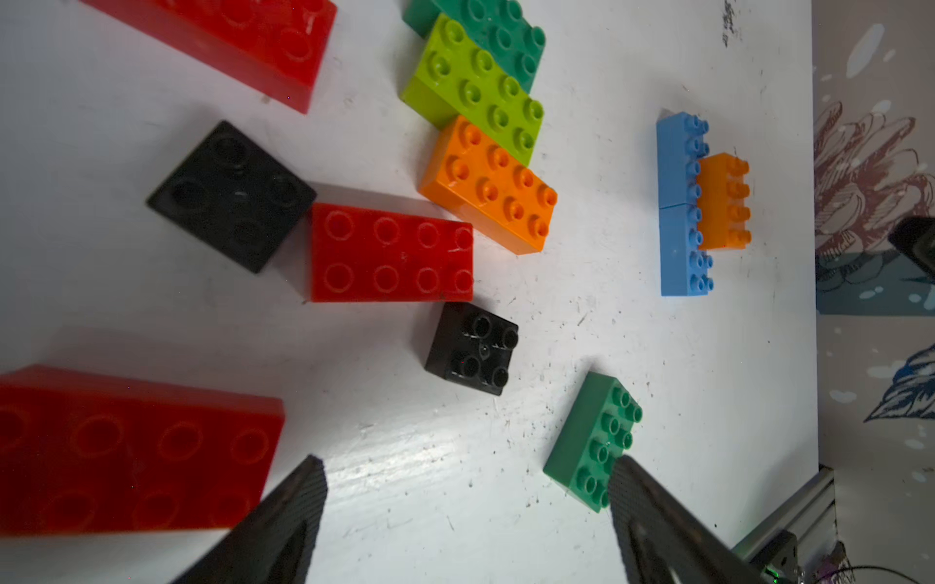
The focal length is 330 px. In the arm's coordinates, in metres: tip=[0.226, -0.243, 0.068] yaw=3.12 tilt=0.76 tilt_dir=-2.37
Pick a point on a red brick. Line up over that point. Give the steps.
Red brick: pixel (126, 450)
Going straight down, the gripper lands at: (394, 416)
Offset right in the image ≈ -0.078 m
Offset up in the image ≈ 0.011 m, after correcting for the viewing angle (in raw pixels, the point is below the landing spot)
Image right, in the arm's axes = (cos(yaw), sin(yaw)) = (cos(3.12), sin(3.12)) = (-1.000, 0.022)
Image up, in the arm's axes = (-sin(yaw), cos(yaw)) = (-0.022, -1.000)
Move = offset right * image right + offset up * image up = -0.078 * (-1.000, 0.022) + 0.011 * (-0.022, -1.000) = (0.078, -0.013) m
Goal = tip + move = (0.226, -0.243) + (0.078, -0.013) = (0.304, -0.256) m
Length of the move = sqrt(0.078^2 + (-0.013)^2) = 0.079 m
Lined up before the move (within 0.02 m)? 0.079 >= 0.02, so no
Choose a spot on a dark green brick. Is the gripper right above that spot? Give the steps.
Dark green brick: pixel (592, 440)
Going straight down, the gripper lands at: (394, 416)
Offset right in the image ≈ 0.107 m
Offset up in the image ≈ -0.026 m
Image right, in the arm's axes = (cos(yaw), sin(yaw)) = (cos(3.12), sin(3.12)) = (-1.000, 0.022)
Image up, in the arm's axes = (-sin(yaw), cos(yaw)) = (-0.022, -1.000)
Move = offset right * image right + offset up * image up = 0.107 * (-1.000, 0.022) + (-0.026) * (-0.022, -1.000) = (-0.106, 0.028) m
Goal = tip + move = (0.226, -0.243) + (-0.106, 0.028) = (0.120, -0.215) m
Length of the move = sqrt((-0.106)^2 + 0.028^2) = 0.110 m
Lined up (within 0.02 m)? 0.110 >= 0.02, so no
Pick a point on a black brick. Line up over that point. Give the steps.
Black brick: pixel (473, 349)
Going straight down, the gripper lands at: (394, 416)
Offset right in the image ≈ 0.026 m
Offset up in the image ≈ 0.027 m
Image right, in the arm's axes = (cos(yaw), sin(yaw)) = (cos(3.12), sin(3.12)) = (-1.000, 0.022)
Image up, in the arm's axes = (-sin(yaw), cos(yaw)) = (-0.022, -1.000)
Move = offset right * image right + offset up * image up = 0.026 * (-1.000, 0.022) + 0.027 * (-0.022, -1.000) = (-0.027, -0.026) m
Goal = tip + move = (0.226, -0.243) + (-0.027, -0.026) = (0.199, -0.269) m
Length of the move = sqrt((-0.027)^2 + (-0.026)^2) = 0.037 m
Lined up before the move (within 0.02 m)? 0.037 >= 0.02, so no
